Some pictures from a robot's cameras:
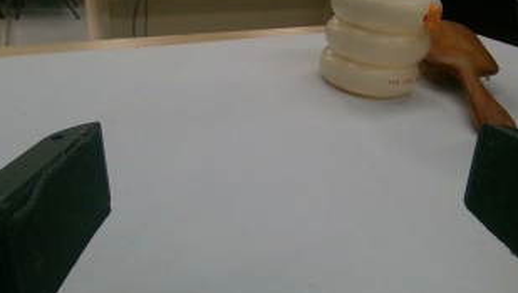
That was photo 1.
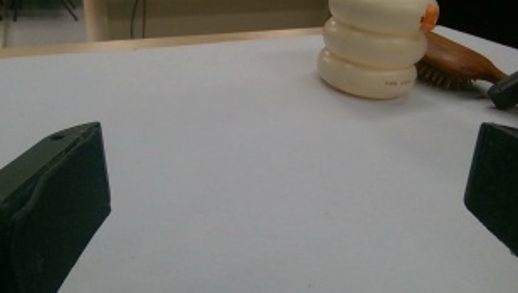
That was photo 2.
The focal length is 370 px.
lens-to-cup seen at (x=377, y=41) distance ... 0.33 metres
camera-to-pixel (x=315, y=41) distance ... 0.54 metres
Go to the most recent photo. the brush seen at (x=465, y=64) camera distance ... 0.39 metres
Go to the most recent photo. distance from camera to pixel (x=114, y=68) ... 0.37 metres
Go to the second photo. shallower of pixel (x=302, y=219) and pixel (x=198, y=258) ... Pixel (x=198, y=258)
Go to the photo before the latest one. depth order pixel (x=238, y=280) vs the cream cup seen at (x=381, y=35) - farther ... The cream cup seen at (x=381, y=35)
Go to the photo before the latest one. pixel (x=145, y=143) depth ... 0.26 metres
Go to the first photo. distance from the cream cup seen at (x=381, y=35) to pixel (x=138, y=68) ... 0.24 metres
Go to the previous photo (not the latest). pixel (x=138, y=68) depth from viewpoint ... 0.37 metres
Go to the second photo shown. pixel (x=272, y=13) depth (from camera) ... 1.78 metres
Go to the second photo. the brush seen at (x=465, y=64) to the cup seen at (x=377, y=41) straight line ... 0.13 metres
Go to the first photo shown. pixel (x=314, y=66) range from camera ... 0.43 metres
